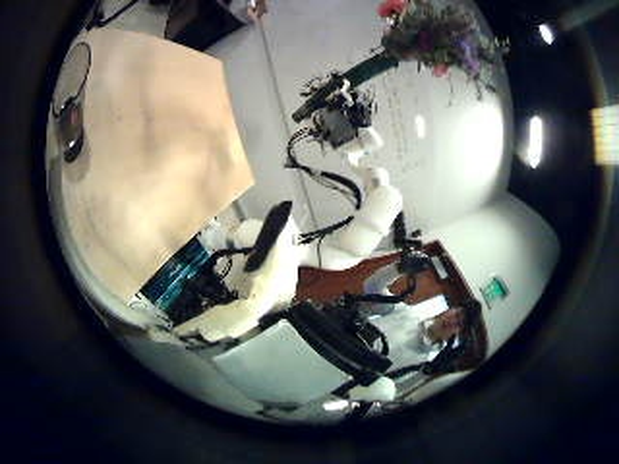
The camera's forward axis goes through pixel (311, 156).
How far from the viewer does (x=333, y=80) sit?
303 millimetres

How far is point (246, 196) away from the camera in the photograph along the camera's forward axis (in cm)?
140.7

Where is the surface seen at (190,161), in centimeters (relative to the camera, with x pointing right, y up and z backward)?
(-45.2, -1.7, -44.6)

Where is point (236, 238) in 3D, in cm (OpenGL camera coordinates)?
(-22.8, -25.0, -37.9)

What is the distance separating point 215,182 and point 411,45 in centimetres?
75.7

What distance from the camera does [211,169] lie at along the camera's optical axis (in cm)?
54.6

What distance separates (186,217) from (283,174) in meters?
0.943

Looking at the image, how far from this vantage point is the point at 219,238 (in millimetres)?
439

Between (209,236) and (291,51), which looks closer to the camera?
(209,236)

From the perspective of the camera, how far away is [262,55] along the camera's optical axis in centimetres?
107.7

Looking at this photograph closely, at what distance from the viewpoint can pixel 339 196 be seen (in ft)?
4.188

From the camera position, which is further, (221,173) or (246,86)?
(246,86)

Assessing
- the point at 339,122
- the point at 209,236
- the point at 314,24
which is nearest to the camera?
the point at 339,122

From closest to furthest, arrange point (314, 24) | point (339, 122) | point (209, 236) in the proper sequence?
point (339, 122) → point (209, 236) → point (314, 24)

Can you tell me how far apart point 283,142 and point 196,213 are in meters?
0.895

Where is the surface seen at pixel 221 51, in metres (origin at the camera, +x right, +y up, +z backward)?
(-0.898, 1.052, -1.097)

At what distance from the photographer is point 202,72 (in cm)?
53.6

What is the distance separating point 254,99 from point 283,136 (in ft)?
1.373

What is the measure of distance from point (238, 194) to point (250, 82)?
97.9 cm

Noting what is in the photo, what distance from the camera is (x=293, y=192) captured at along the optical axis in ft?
4.355

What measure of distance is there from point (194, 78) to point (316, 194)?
1.208 m

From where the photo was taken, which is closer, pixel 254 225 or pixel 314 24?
pixel 254 225

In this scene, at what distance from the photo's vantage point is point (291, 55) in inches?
41.24
